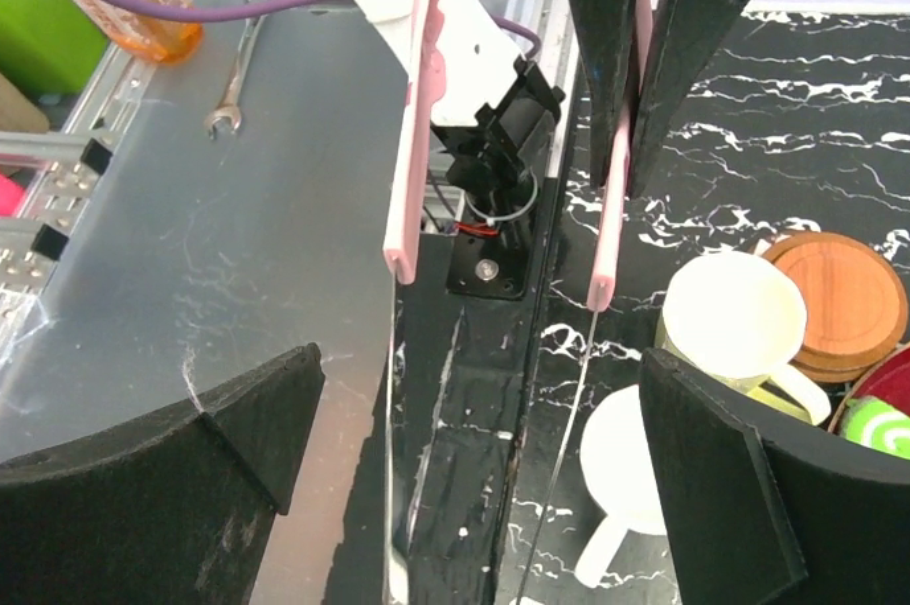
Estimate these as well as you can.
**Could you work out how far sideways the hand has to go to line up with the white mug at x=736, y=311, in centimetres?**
14.9 centimetres right

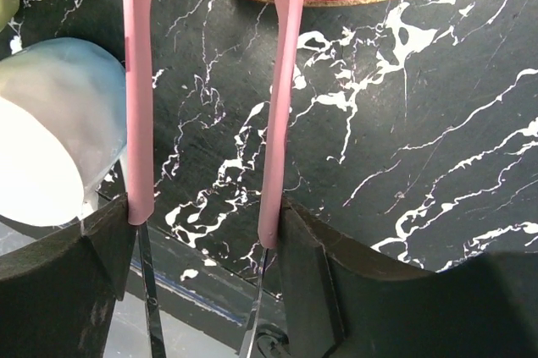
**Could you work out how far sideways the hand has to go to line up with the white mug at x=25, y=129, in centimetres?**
8.3 centimetres left

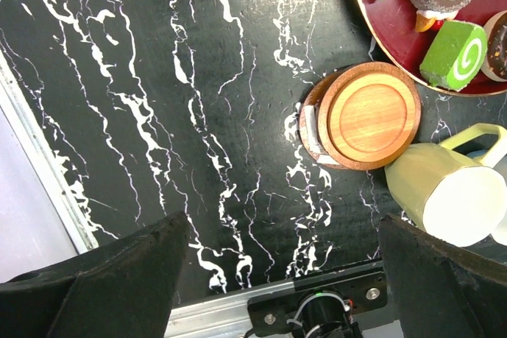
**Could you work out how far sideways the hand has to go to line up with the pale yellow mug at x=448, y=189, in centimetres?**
14.1 centimetres right

